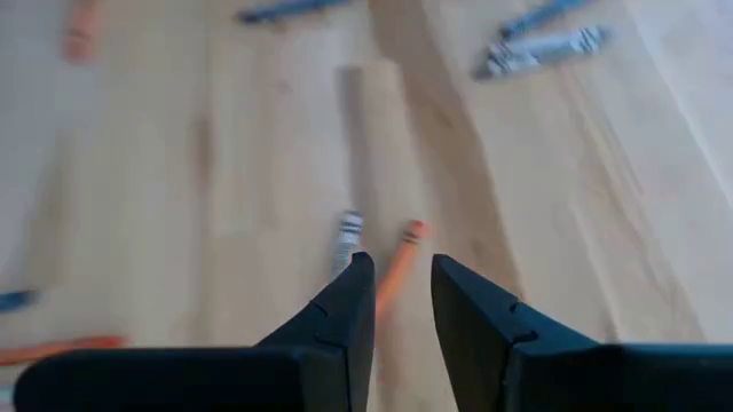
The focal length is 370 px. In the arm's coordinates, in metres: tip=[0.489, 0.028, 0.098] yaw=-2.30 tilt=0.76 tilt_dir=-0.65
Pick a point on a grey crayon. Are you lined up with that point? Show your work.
Grey crayon: pixel (345, 242)
Spot straight below the gripper: (405, 312)
Gap right in the image ≈ -0.034 m
Gap up in the image ≈ 0.042 m
Image right, in the arm's axes = (cos(yaw), sin(yaw)) = (cos(-2.30), sin(-2.30)) = (-0.666, -0.746)
Image up, in the arm's axes = (-sin(yaw), cos(yaw)) = (0.746, -0.666)
Move = gap right × image right + gap up × image up = -0.034 × (-0.666, -0.746) + 0.042 × (0.746, -0.666) = (0.054, -0.003) m
Goal = tip + move = (0.489, 0.028) + (0.054, -0.003) = (0.543, 0.025) m
Length of the move = √(0.054² + (-0.003)²) = 0.054 m
Lined up (within 0.02 m)? 0.054 ≥ 0.02, so no
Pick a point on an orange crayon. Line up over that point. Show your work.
Orange crayon: pixel (399, 266)
Spot straight below the gripper: (405, 312)
Gap right in the image ≈ -0.003 m
Gap up in the image ≈ 0.026 m
Image right, in the arm's axes = (cos(yaw), sin(yaw)) = (cos(-2.30), sin(-2.30)) = (-0.666, -0.746)
Image up, in the arm's axes = (-sin(yaw), cos(yaw)) = (0.746, -0.666)
Move = gap right × image right + gap up × image up = -0.003 × (-0.666, -0.746) + 0.026 × (0.746, -0.666) = (0.021, -0.015) m
Goal = tip + move = (0.489, 0.028) + (0.021, -0.015) = (0.510, 0.013) m
Length of the move = √(0.021² + (-0.015)²) = 0.026 m
Already lined up (within 0.02 m)? 0.026 ≥ 0.02, so no
